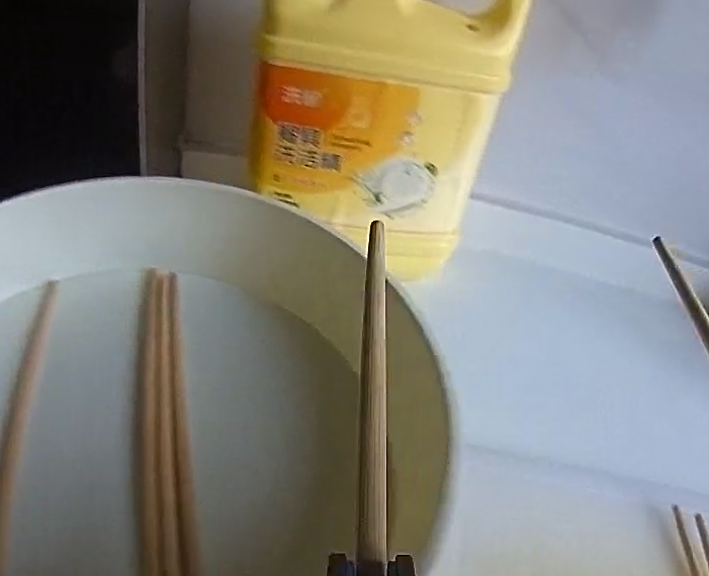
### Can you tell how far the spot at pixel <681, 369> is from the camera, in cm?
40.1cm

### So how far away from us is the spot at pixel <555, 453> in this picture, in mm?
321mm

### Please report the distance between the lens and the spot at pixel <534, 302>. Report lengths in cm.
42.6cm

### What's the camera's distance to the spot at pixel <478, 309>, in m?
0.408m

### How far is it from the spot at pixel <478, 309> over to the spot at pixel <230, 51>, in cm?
24.6cm

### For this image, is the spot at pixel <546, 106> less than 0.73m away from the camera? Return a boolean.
true

